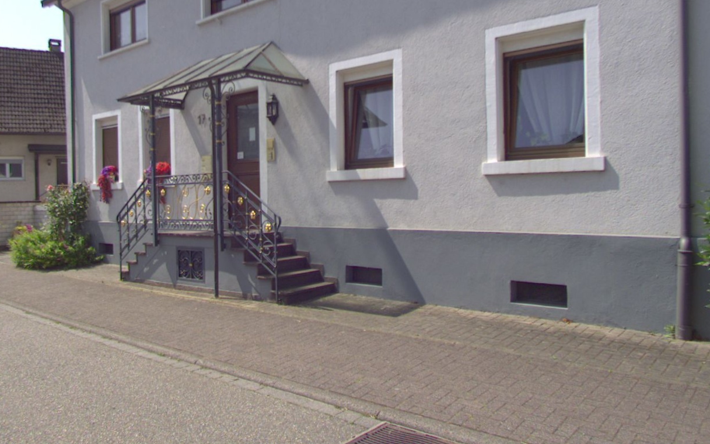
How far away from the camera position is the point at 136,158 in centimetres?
1111

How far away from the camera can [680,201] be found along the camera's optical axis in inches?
234

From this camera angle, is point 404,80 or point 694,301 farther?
point 404,80

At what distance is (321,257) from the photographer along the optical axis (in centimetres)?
839

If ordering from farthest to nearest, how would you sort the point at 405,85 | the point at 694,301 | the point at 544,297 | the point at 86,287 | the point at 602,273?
the point at 86,287 > the point at 405,85 > the point at 544,297 > the point at 602,273 > the point at 694,301

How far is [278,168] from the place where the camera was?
29.2ft

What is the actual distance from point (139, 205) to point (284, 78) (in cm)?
476

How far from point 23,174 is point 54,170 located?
24.1 feet

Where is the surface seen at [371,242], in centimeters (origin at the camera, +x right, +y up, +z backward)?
(20, -26, -790)

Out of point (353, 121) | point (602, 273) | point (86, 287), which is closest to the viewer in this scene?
point (602, 273)

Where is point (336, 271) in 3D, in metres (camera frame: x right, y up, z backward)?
(-0.27, -0.68, -8.23)

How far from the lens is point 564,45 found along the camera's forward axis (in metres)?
6.59

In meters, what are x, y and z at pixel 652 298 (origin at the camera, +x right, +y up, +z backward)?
(2.77, -0.69, -6.05)

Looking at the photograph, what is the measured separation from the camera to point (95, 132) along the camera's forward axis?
1207 cm

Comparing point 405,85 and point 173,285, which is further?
point 173,285

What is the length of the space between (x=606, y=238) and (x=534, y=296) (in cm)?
100

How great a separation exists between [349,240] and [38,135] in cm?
2181

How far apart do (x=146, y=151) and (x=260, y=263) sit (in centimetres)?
475

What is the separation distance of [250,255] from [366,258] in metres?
1.58

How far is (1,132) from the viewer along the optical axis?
23406mm

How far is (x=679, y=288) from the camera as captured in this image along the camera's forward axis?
5.94 metres

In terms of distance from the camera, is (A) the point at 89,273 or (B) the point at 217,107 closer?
(B) the point at 217,107

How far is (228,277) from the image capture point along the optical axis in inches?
320
